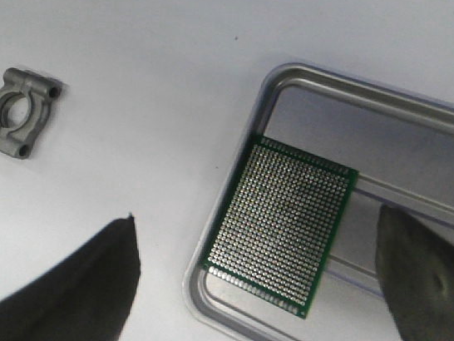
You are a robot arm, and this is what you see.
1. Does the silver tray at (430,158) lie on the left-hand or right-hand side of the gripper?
Right.
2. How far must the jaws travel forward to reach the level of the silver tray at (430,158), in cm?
About 9.9 centimetres, forward only.
